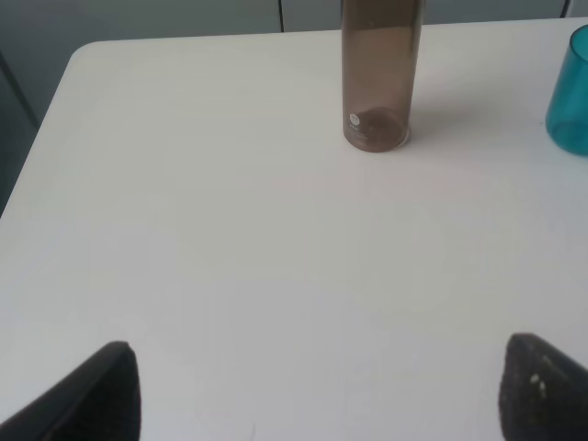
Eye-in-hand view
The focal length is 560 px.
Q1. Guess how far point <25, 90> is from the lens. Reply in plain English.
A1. Approximately 0.939 m.

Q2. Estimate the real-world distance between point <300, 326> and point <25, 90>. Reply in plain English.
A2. Close to 0.751 m.

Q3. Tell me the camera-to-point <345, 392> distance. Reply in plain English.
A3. Maybe 0.381 m.

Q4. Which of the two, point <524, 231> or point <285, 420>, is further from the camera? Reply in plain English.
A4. Point <524, 231>.

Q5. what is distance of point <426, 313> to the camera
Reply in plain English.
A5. I'd say 0.416 m.

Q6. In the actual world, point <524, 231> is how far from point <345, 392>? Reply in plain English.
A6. It comes to 0.205 m.

